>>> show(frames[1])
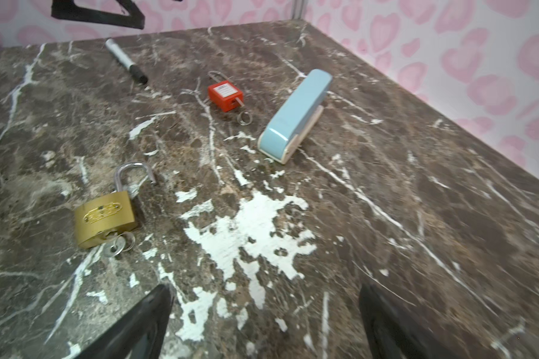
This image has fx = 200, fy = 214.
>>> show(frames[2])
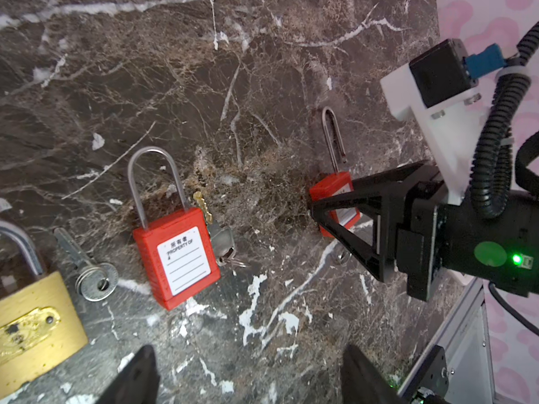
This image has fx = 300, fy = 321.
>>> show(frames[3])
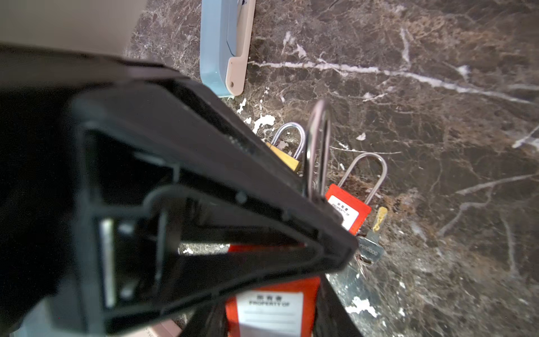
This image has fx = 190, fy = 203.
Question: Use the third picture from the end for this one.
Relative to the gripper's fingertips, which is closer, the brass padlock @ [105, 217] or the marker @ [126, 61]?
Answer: brass padlock

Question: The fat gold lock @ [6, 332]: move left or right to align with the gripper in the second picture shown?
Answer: right

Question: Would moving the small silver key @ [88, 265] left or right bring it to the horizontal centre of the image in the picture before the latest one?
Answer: right

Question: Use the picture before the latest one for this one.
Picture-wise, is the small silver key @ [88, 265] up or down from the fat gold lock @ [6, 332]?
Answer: up

